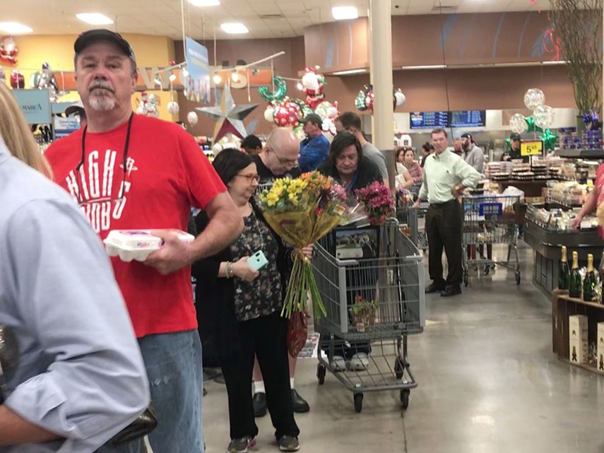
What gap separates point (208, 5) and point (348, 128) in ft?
26.1

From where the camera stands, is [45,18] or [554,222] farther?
[45,18]

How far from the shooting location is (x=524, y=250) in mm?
10674

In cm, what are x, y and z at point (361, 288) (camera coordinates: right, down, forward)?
(35, 37, 417)

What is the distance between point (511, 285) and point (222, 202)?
6.40 m

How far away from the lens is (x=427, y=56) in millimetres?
14736

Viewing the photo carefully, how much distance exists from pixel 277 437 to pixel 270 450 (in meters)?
0.08

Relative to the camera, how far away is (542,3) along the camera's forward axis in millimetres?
13401

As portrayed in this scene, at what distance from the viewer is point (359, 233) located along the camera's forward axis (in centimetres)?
454

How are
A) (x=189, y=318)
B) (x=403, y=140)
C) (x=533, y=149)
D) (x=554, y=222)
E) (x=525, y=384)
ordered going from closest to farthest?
(x=189, y=318) → (x=525, y=384) → (x=554, y=222) → (x=533, y=149) → (x=403, y=140)

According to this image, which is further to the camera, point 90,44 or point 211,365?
point 211,365

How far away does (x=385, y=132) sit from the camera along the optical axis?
6.34 metres

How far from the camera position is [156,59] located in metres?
17.1

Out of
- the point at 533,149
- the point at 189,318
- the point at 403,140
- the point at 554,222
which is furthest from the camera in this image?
the point at 403,140

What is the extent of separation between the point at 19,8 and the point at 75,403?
1370 centimetres

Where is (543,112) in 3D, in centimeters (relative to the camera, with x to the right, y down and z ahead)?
(415, -195, 1213)

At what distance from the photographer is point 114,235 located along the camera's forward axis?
204 centimetres

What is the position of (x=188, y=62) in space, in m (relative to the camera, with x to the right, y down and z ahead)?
(-1.02, -1.47, 6.34)

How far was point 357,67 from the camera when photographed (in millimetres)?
14805

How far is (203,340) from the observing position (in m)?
3.55

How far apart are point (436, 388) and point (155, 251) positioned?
3216mm

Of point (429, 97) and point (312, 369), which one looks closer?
point (312, 369)

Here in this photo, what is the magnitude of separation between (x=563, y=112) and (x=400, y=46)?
4.68 meters
